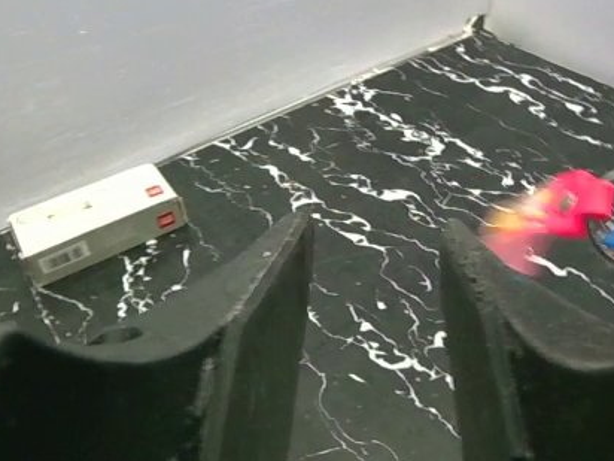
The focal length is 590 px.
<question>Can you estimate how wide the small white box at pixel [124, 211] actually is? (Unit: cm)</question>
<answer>6 cm</answer>
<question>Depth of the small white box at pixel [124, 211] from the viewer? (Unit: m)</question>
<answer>0.44 m</answer>
